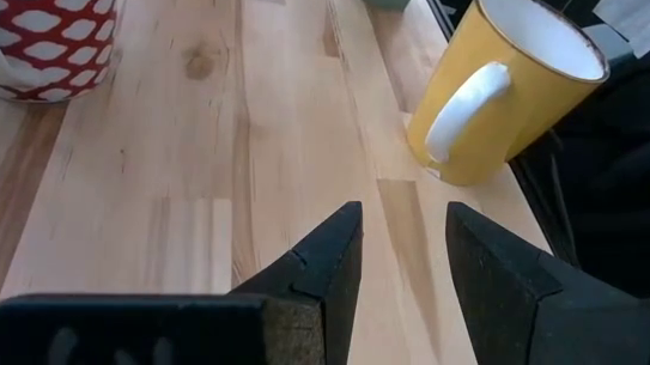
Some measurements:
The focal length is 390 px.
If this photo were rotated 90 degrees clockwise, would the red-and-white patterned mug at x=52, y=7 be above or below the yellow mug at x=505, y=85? above
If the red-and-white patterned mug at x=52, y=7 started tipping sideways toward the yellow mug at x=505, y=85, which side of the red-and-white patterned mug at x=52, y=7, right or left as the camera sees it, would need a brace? right
